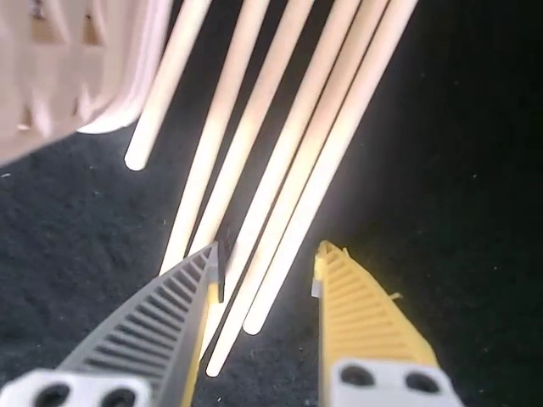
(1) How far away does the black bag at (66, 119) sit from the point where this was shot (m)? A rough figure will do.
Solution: I don't see any black bag in this image.
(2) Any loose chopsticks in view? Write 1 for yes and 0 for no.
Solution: 1
